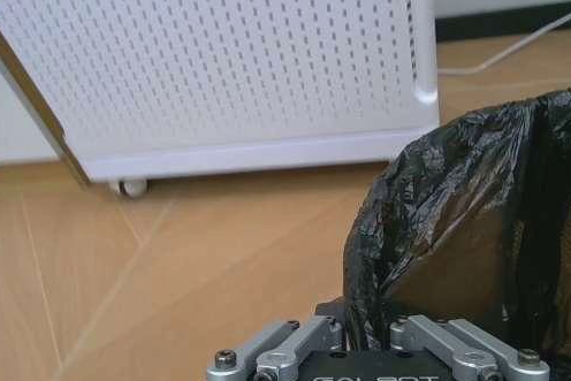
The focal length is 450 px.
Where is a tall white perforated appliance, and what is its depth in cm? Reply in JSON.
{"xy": [191, 48], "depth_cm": 58.4}
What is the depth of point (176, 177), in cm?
79.5
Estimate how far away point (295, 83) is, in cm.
59.6
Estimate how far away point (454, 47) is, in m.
0.973
